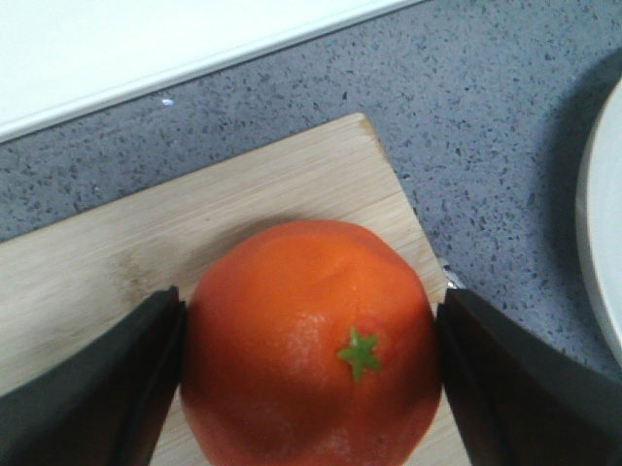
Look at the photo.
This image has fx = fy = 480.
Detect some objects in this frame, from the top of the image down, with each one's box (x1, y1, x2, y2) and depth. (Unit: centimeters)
- white plate: [0, 0, 421, 142], 17.2 cm
- white plate: [576, 81, 622, 366], 20.0 cm
- wooden cutting board: [0, 114, 469, 466], 14.6 cm

